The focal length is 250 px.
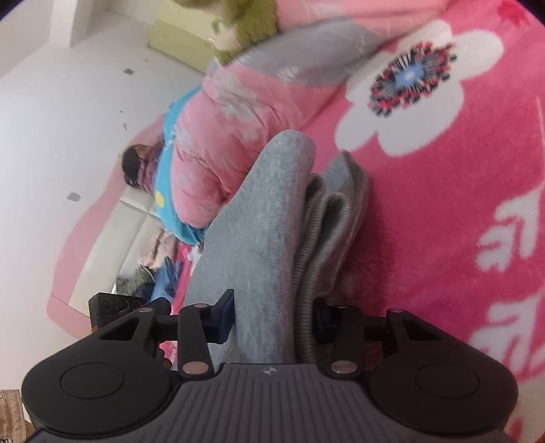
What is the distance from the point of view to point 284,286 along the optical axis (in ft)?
0.31

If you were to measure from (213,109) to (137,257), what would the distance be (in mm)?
985

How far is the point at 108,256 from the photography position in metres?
1.12

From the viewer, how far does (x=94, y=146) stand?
1285 mm

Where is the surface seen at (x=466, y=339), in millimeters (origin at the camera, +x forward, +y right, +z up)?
(83, 91, -48)

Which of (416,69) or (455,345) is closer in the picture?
(455,345)

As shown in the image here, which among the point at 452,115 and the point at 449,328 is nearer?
the point at 449,328

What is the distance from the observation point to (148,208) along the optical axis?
129.4 cm

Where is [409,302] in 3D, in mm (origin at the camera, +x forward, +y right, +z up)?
(124, 79, -38)

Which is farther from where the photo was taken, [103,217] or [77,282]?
[103,217]

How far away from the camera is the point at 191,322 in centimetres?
8.4

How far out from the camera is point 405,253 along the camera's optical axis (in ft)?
0.47

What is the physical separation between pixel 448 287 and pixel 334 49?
0.33 meters

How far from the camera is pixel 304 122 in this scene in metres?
0.41

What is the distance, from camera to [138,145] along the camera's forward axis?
3.903 feet

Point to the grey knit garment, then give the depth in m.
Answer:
[269,218], 0.105 m

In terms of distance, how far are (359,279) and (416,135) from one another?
13.2 cm

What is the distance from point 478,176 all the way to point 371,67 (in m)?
0.28
